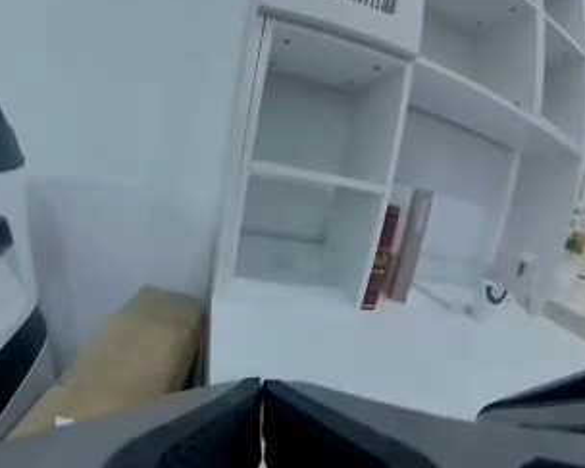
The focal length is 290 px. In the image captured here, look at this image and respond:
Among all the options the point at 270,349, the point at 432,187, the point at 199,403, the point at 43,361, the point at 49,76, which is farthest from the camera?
the point at 432,187

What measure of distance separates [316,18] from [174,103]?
396mm

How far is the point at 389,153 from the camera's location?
53.5 cm

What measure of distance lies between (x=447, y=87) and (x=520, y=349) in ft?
1.953

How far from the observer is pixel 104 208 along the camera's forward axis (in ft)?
2.148

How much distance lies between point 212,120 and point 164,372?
568 millimetres

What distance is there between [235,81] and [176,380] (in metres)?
0.667

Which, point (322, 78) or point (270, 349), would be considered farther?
point (322, 78)

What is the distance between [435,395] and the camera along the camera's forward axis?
1.189 ft

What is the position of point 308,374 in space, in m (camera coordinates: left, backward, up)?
(-0.024, -0.366, -0.187)

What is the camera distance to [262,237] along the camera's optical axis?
0.753 metres

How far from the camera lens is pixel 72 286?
67.5cm

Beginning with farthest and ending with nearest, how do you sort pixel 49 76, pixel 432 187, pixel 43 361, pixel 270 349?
1. pixel 432 187
2. pixel 49 76
3. pixel 43 361
4. pixel 270 349

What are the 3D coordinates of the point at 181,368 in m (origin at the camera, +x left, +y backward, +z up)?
(0.193, -0.465, -0.242)

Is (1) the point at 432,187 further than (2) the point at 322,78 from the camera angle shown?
Yes

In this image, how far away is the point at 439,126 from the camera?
0.816m

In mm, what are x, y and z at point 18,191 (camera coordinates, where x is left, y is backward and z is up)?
(499, -396, 81)

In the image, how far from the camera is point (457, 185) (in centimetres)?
88.2

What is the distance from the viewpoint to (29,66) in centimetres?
51.4

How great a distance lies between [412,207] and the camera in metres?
0.671

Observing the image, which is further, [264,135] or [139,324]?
[264,135]

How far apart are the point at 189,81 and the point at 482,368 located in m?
0.864

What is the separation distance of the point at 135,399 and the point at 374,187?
1.728 feet
